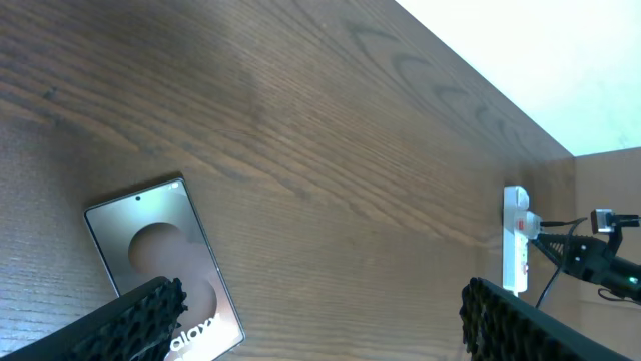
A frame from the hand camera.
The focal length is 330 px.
[request] Where along the depth axis is the spot at (144, 270), counting from the camera? [mm]
[reply] 265 mm
[request] What's the depth of the spot at (25, 148) in this frame? [mm]
[reply] 233 mm
[request] Checking: how far is the spot at (257, 265) from my camera right now? [mm]
[reply] 331 mm
[request] Estimate the distance from the camera to the spot at (347, 21). [mm]
[reply] 449 mm
[request] depth check: the spot at (408, 143) vs the spot at (18, 277), which is farther
[reply] the spot at (408, 143)
[request] How far is the spot at (100, 82) from where the picture was taken? [mm]
[reply] 267 mm
[request] How much is the distance from the spot at (18, 277) to the spot at (347, 21)? [mm]
[reply] 439 mm
